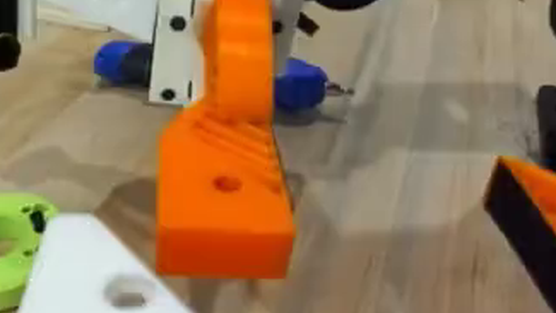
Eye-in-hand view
How far away does the spot at pixel (486, 76) sit from the point where this was shot?
1. 0.152 metres
2. 0.075 metres
3. 0.306 metres
4. 0.619 metres
Answer: 4.
whether the spot at pixel (373, 235) is farther from the viewer than the spot at pixel (315, 84)
1. Yes
2. No
Answer: 2.
Which is more close to camera, the spot at pixel (337, 245) or the spot at pixel (368, 158)?
1. the spot at pixel (368, 158)
2. the spot at pixel (337, 245)
Answer: 2.
farther from camera: the spot at pixel (438, 224) or the spot at pixel (84, 98)?
1. the spot at pixel (84, 98)
2. the spot at pixel (438, 224)
Answer: 1.
I'm wondering how far the spot at pixel (368, 158) is from the spot at pixel (373, 235).
1. 0.163 metres
2. 0.087 metres
Answer: 2.
What is the true 3D distance from the spot at pixel (337, 245) to the spot at pixel (438, 224)?
1. 0.151 metres
2. 0.036 metres
3. 0.074 metres
Answer: 3.
